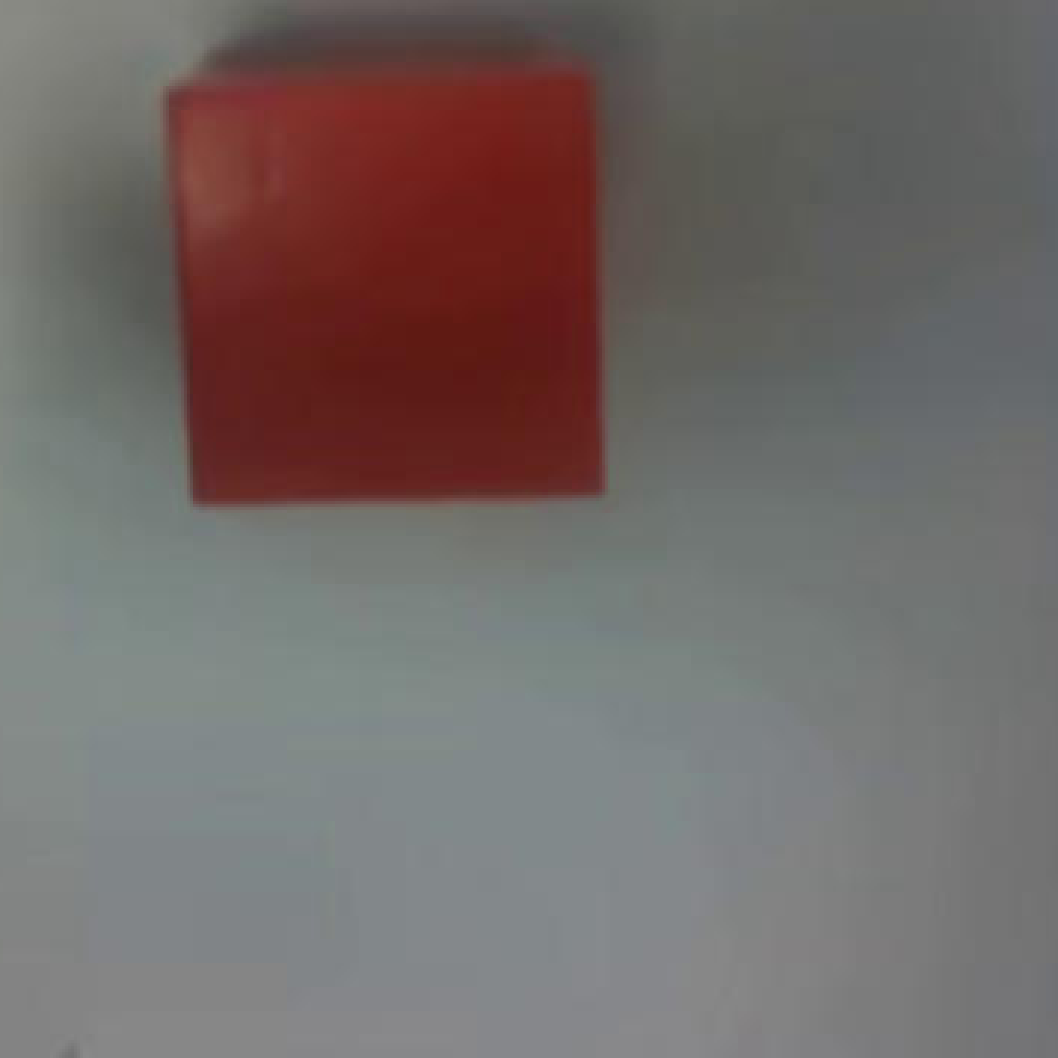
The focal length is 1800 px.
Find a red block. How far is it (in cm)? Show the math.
Pixel: (383, 226)
Endpoints: (381, 70), (394, 497)
Size in pixels = √((394 - 381)² + (497 - 70)²) = 427 px
True size ≈ 4.2 cm
Depth = focal length × true size / size in pixels = 1800 × 4.2 / 427 = 17.7 cm
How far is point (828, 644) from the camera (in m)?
0.22
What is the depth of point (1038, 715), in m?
0.22
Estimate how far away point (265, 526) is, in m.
0.22
